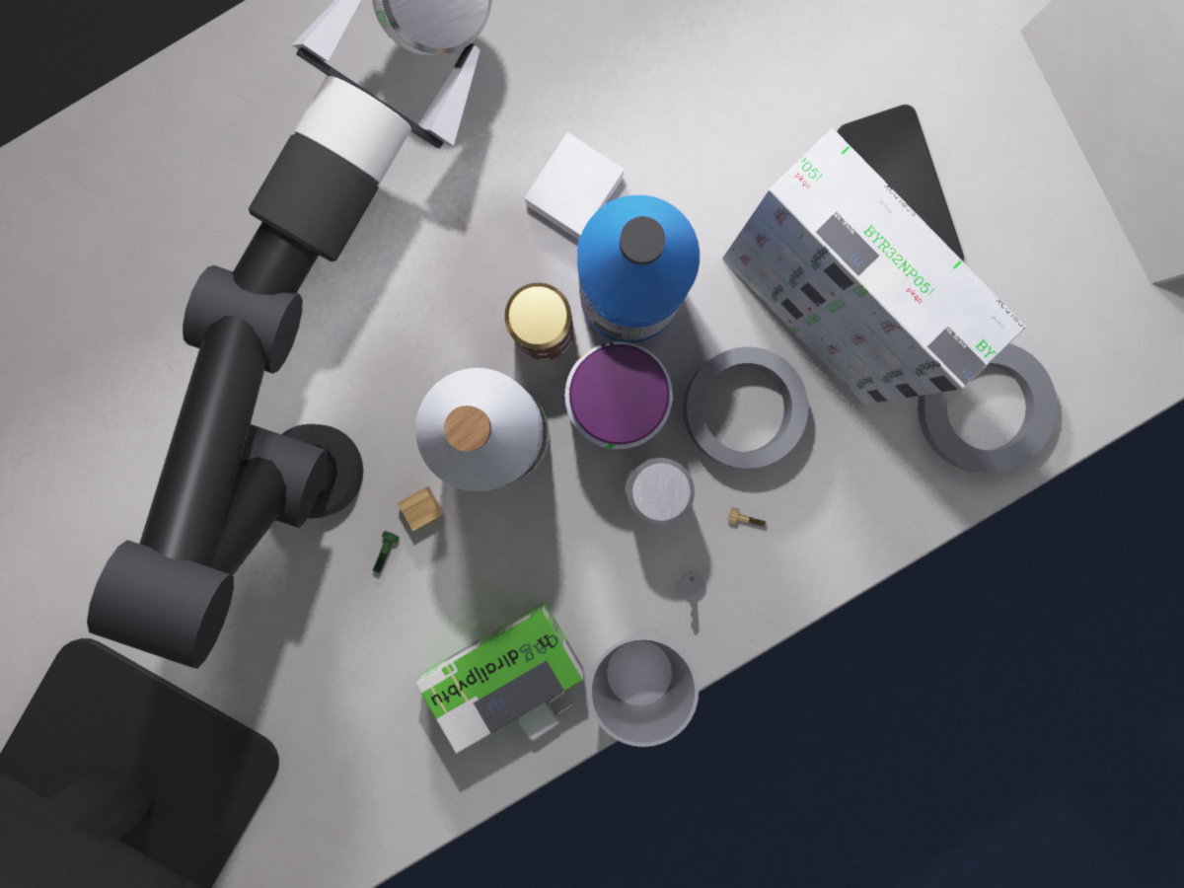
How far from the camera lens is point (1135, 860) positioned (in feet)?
6.802

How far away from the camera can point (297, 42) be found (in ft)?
3.168

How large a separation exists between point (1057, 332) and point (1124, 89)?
0.220 metres

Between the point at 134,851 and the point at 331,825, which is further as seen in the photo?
the point at 331,825

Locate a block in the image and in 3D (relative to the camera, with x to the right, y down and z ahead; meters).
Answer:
[573, 185], at (-0.016, -0.222, 1.147)

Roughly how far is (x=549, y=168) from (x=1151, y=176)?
1.631ft

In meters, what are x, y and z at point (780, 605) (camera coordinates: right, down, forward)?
(0.167, 0.143, 1.181)

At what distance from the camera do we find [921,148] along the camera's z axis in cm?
117.4

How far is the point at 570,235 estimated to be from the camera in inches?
46.55

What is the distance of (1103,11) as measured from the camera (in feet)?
3.388

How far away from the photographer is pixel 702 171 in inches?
46.56

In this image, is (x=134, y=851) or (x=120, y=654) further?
(x=120, y=654)

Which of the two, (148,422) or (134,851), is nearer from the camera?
(134,851)

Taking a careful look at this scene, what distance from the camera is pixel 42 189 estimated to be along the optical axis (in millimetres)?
1183

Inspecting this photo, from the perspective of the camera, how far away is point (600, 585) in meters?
1.181

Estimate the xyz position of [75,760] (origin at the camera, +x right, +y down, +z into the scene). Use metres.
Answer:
(-0.454, 0.278, 1.171)

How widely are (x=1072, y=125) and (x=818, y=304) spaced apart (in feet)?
1.138

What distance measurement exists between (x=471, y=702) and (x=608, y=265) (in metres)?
0.409
